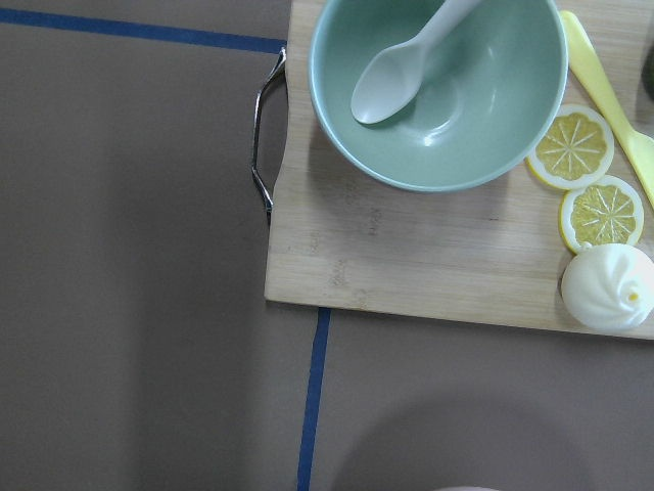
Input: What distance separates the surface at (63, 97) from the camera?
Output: 33.4 centimeters
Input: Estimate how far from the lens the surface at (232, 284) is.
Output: 34.0 centimeters
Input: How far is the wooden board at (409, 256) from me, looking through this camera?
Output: 33.2 centimeters
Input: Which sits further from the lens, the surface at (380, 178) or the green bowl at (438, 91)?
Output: the green bowl at (438, 91)
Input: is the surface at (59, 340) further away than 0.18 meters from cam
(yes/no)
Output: yes
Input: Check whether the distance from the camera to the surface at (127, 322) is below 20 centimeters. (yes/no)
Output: no
